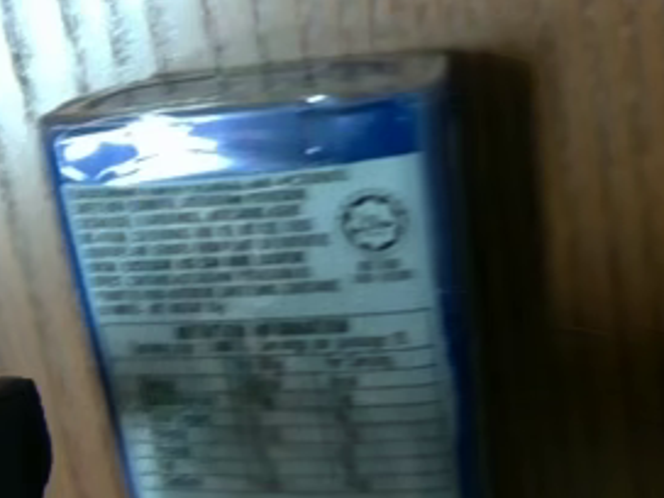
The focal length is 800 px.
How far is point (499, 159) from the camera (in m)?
0.091
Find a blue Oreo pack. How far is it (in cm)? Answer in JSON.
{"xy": [252, 181], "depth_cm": 7.6}
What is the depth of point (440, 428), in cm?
8.0
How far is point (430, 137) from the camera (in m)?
0.073
